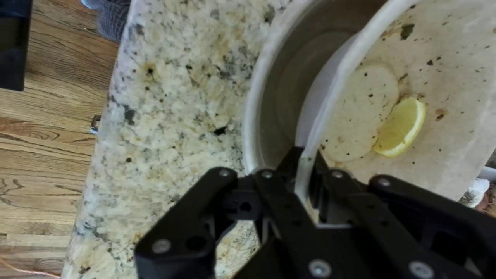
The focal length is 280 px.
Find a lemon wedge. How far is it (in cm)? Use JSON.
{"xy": [401, 128], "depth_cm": 24.1}
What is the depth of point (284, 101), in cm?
21.7
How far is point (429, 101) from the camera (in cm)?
24.1
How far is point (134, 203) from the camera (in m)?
0.224
